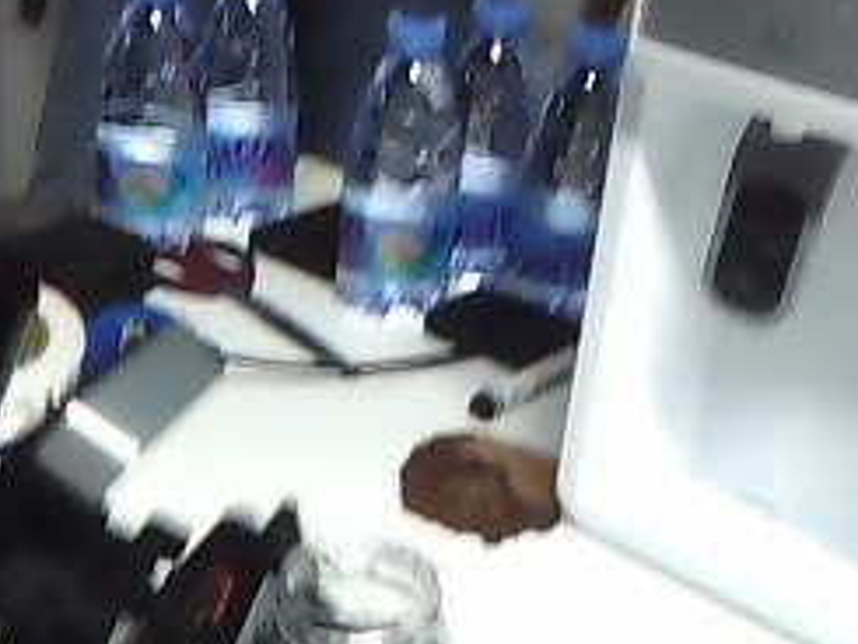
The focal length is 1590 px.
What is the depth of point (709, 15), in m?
0.58
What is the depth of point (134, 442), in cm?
45.2
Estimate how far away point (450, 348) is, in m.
0.88
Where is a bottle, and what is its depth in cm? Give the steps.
Pixel: (400, 162)
Edge pixels: (389, 307), (413, 14)
Span in pixels = √((413 − 389)² + (307 − 14)²) = 294 px
True span ≈ 16.1 cm
Depth = focal length × true span / span in pixels = 1590 × 16.1 / 294 = 87.1 cm
